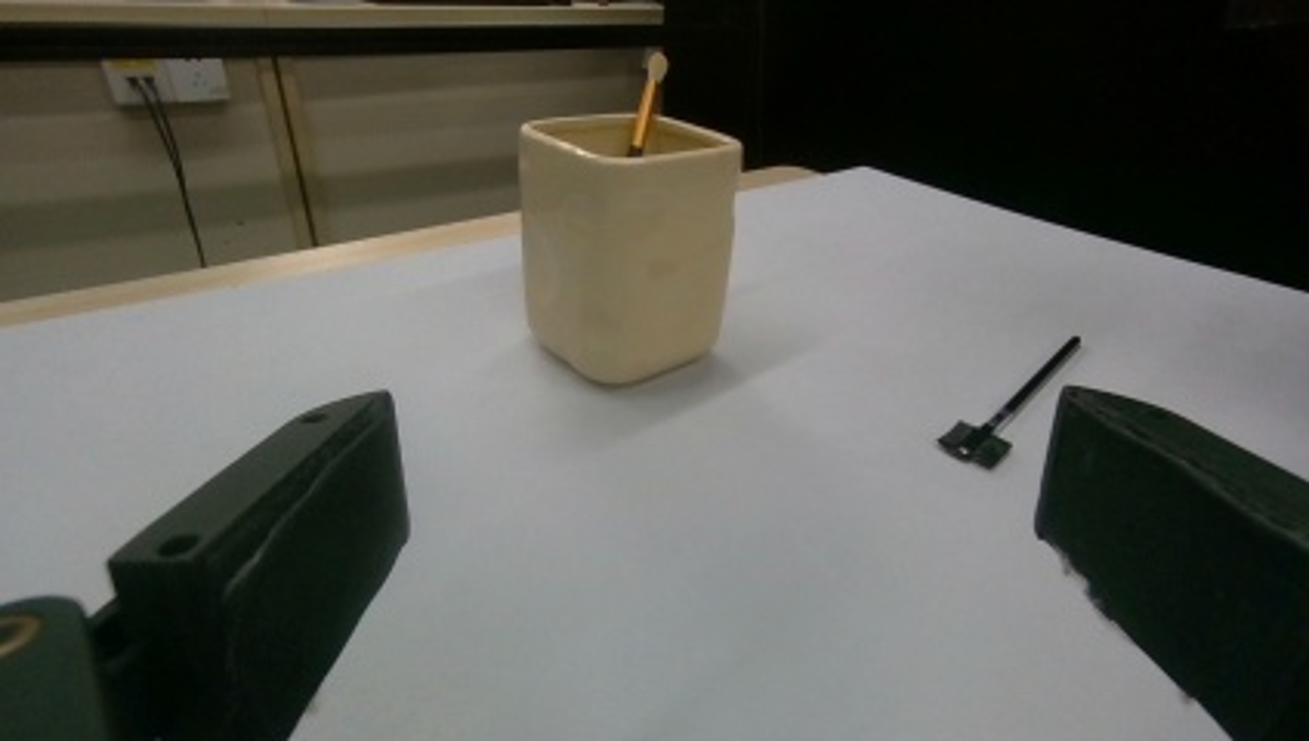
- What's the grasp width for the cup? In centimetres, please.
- Approximately 9.7 centimeters.
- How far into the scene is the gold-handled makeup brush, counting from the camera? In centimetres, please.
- Approximately 33.2 centimeters.
